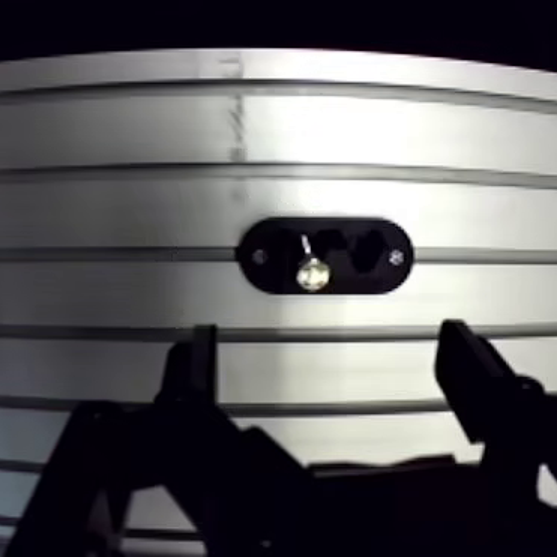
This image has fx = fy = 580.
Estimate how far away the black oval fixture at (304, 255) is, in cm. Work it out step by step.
Real size ≈ 10.7 cm
Edge pixels: (234, 255), (415, 255)
Size in pixels = 415 − 234 = 181 px
Depth = focal length × real size ÷ size in pixels = 580 × 10.7 ÷ 181 = 34.3 cm
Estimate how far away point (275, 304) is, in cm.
35.0
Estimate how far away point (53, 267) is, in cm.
34.9
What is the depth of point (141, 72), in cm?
32.6
